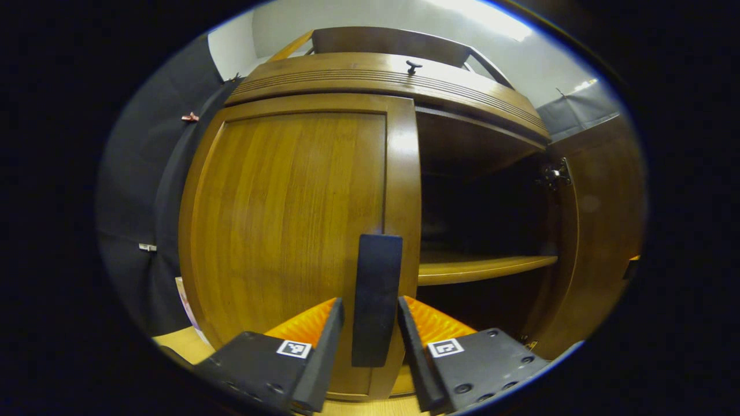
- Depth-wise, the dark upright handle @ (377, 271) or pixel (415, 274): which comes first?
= dark upright handle @ (377, 271)
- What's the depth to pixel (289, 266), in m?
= 0.159
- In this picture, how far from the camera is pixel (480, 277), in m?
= 0.166
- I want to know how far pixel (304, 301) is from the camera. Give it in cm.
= 15.4
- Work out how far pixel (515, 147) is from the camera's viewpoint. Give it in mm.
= 237
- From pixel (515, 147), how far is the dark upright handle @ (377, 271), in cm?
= 33.4
